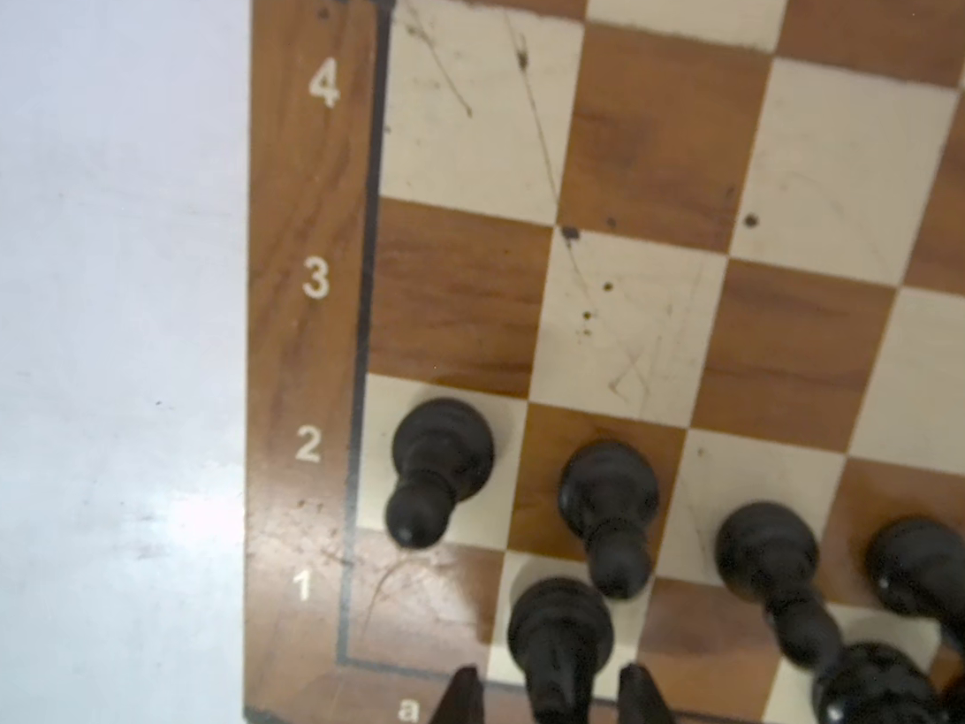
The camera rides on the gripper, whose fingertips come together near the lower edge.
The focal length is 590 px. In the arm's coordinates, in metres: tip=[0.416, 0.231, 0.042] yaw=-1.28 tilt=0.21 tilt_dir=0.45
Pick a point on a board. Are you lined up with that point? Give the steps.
Board: at (307, 338)
Going straight down, the gripper lands at: (539, 700)
Gap right in the picture ≈ -0.035 m
Gap up in the picture ≈ 0.053 m
Picture right, in the arm's axes = (cos(yaw), sin(yaw)) = (cos(-1.28), sin(-1.28)) = (0.287, -0.958)
Picture up, in the arm's axes = (-sin(yaw), cos(yaw)) = (0.958, 0.287)
Move = gap right × picture right + gap up × picture up = -0.035 × (0.287, -0.958) + 0.053 × (0.958, 0.287) = (0.041, 0.049) m
Target = tip + move = (0.416, 0.231) + (0.041, 0.049) = (0.457, 0.280) m
Length of the move = √(0.041² + 0.049²) = 0.064 m
Lined up (within 0.02 m)? 0.064 ≥ 0.02, so no
